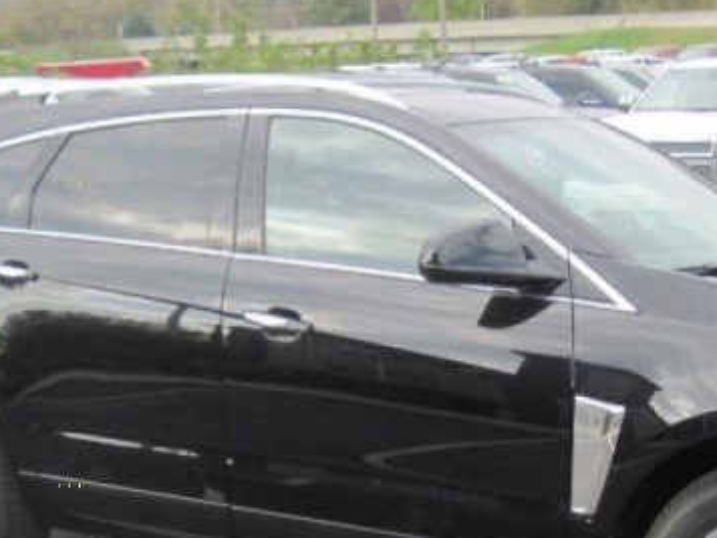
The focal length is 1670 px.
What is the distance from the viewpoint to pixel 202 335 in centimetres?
529

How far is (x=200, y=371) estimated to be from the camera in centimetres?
529

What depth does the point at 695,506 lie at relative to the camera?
4.44m

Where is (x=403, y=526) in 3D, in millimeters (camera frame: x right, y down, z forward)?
(134, 770, 4948)

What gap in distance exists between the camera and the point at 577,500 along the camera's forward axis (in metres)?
4.64

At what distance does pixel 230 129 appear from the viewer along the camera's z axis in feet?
18.2

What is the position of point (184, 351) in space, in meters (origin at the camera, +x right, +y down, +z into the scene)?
(-0.55, 0.26, 5.33)

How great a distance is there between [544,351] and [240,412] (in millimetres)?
1054

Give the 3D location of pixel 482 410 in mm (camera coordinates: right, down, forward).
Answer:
(356, 405, 4779)

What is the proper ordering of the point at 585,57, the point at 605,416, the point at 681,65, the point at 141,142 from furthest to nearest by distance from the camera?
the point at 585,57 → the point at 681,65 → the point at 141,142 → the point at 605,416

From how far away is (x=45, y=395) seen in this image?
5.65m

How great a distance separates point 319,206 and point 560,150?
2.76 ft

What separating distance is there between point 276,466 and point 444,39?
134 feet

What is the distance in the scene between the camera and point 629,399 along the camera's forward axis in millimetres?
4550

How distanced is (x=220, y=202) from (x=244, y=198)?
0.09 metres

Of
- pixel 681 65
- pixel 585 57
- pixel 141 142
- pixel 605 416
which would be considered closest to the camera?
pixel 605 416

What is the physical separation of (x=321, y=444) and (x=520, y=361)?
0.72 meters

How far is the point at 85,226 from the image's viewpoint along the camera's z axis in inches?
225

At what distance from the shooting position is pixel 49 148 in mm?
5932

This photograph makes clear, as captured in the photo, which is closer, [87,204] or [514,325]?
[514,325]

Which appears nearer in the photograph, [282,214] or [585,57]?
[282,214]

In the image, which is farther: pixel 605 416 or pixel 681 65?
pixel 681 65

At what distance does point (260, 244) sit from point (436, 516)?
3.48ft
